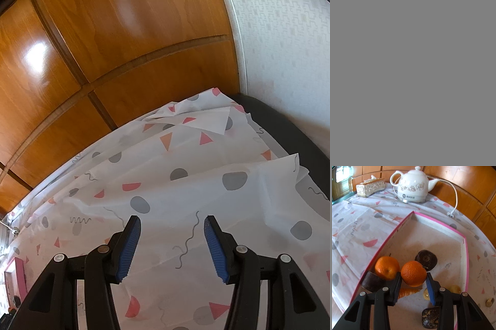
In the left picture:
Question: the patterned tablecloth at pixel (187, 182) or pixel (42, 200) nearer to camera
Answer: The patterned tablecloth at pixel (187, 182).

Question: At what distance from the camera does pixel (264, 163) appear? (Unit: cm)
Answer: 15.4cm.

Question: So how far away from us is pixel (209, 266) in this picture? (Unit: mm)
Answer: 158mm.

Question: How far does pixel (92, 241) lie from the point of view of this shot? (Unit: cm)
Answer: 23.7cm.

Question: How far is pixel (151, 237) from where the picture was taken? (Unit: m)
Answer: 0.207m.

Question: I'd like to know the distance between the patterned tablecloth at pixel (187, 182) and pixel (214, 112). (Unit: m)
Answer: 0.166m.

